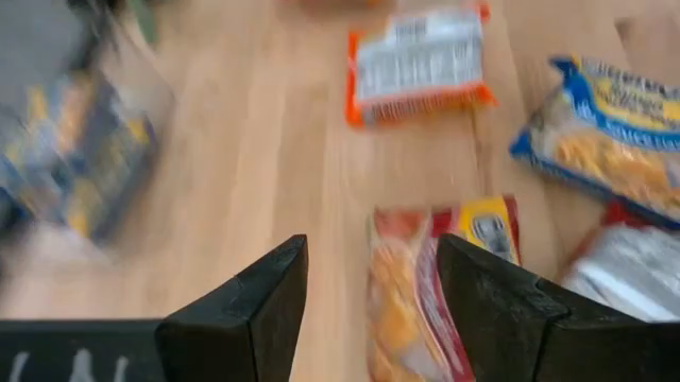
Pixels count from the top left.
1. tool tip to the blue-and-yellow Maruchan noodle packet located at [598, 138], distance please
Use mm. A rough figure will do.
237mm
